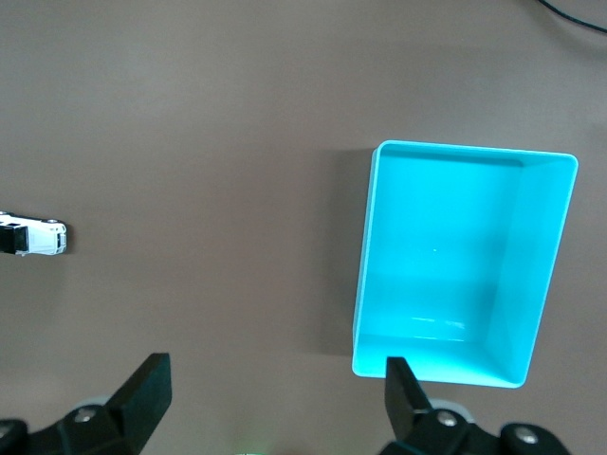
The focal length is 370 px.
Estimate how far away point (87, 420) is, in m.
0.103
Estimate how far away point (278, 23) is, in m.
0.502
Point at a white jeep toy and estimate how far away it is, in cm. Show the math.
Position in the image: (24, 234)
Endpoints: (29, 253), (34, 218)
Span in the image = √((34 − 29)² + (253 − 218)²) = 35 px
Actual span ≈ 5.5 cm
Distance = focal length × actual span / span in the image = 370 × 5.5 / 35 = 58.1 cm
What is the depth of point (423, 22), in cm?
49.6
